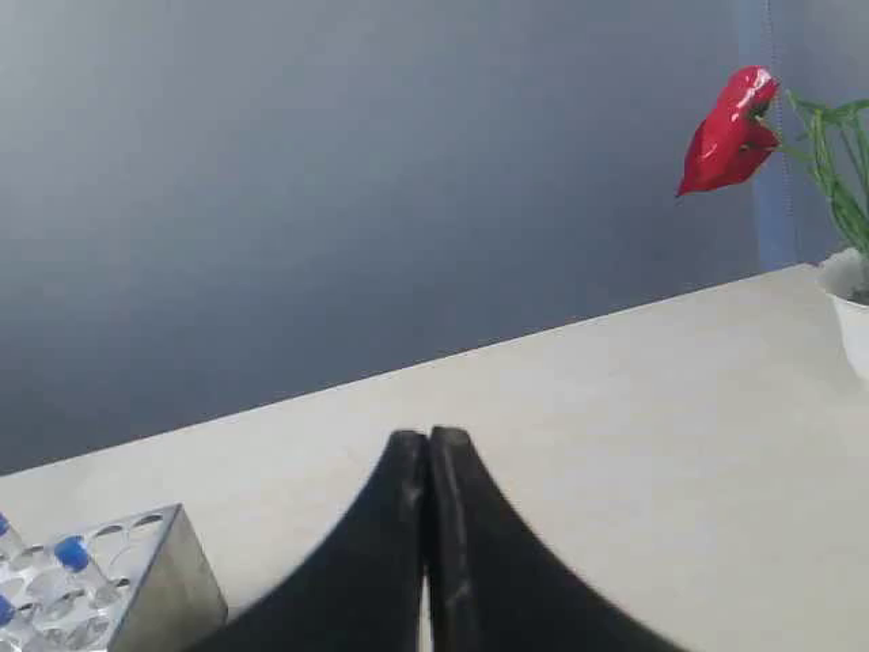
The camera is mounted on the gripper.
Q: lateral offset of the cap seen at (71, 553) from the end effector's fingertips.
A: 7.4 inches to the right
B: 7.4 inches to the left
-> B: 7.4 inches to the left
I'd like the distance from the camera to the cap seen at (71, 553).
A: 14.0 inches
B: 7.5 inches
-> A: 14.0 inches
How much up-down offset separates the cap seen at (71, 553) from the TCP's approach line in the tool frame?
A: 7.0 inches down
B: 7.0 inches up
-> A: 7.0 inches down
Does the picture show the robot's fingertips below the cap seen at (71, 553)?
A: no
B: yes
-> A: no
